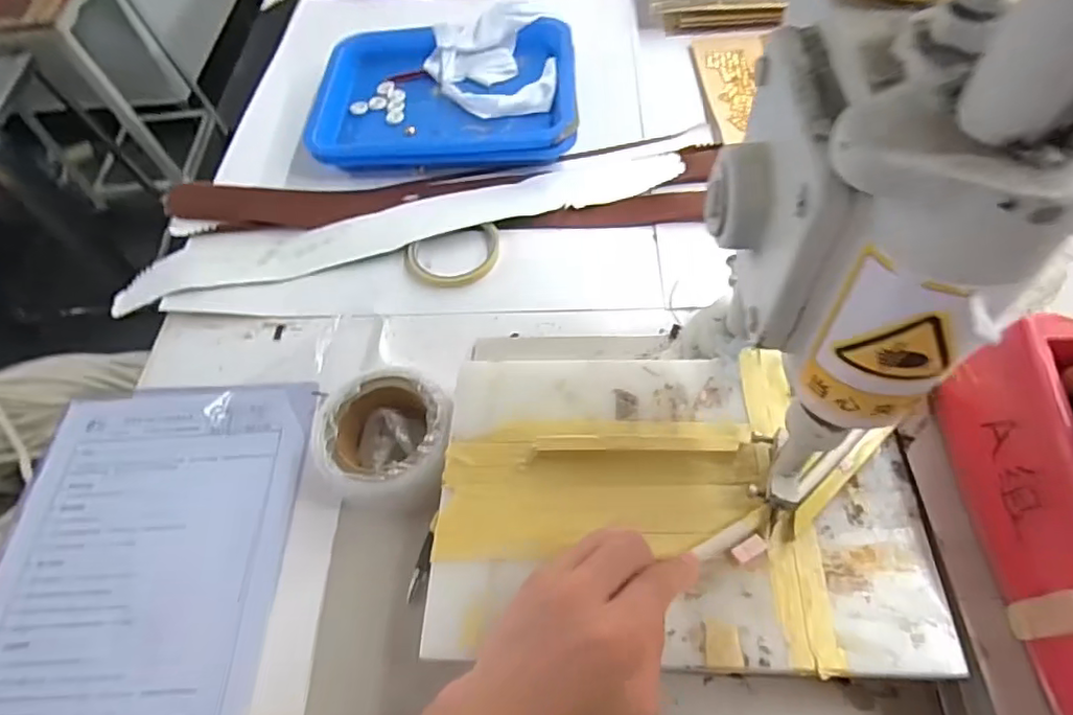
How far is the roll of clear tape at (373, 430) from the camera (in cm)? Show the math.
Edge pixels: (382, 367), (382, 510)
Actual size ~ 10.9 cm
Size in pixels = 510 - 367 = 143 px
Focal length ~ 620 px
Distance = focal length * actual size / size in pixels = 620 * 10.9 / 143 = 47.3 cm
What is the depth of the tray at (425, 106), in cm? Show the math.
Edge pixels: (311, 108), (577, 94)
Actual size ~ 29.8 cm
Size in pixels = sqrt((577 - 311)**2 + (108 - 94)**2) = 266 px
Distance = focal length * actual size / size in pixels = 620 * 29.8 / 266 = 69.5 cm
